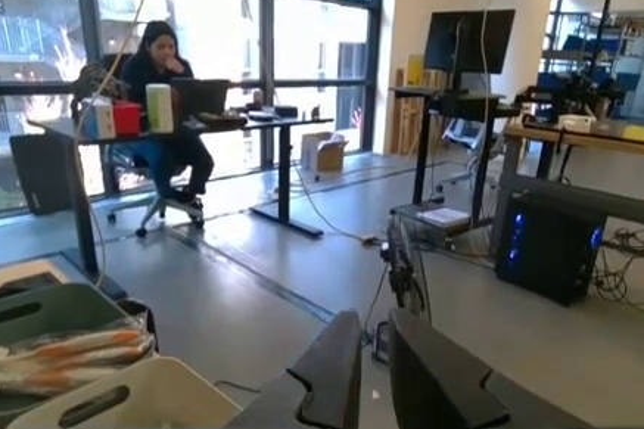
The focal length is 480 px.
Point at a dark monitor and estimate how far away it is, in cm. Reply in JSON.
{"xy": [459, 40], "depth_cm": 285.1}
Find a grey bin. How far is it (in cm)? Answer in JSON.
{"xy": [65, 308], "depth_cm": 54.0}
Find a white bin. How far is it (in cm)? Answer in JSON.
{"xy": [154, 397], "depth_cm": 41.9}
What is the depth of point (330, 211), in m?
3.746
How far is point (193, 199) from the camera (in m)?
3.274
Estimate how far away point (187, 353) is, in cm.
197.5
